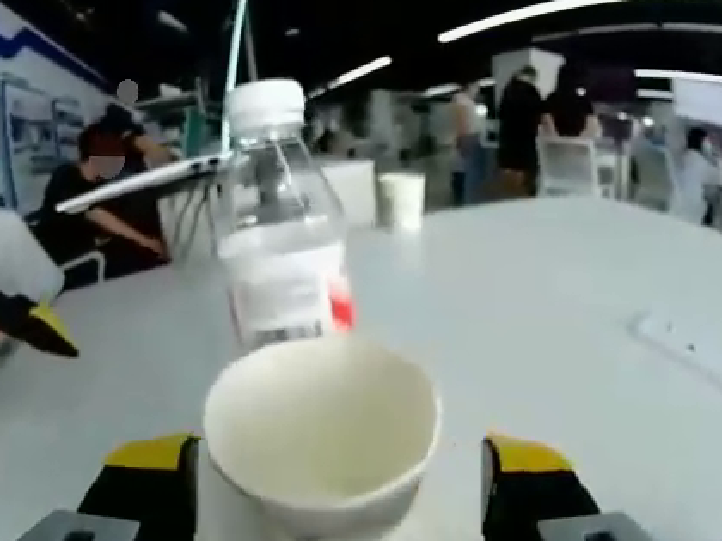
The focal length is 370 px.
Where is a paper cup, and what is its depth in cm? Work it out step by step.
Location: (399, 188)
Endpoints: (402, 172), (402, 229)
Apparent size = 229 - 172 = 57 px
Actual size ~ 8.8 cm
Depth = focal length * actual size / apparent size = 370 * 8.8 / 57 = 57.1 cm
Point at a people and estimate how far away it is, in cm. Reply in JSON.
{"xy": [521, 102], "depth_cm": 260.5}
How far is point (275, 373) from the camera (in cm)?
12.7
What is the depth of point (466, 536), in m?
0.120
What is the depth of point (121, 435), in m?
0.193
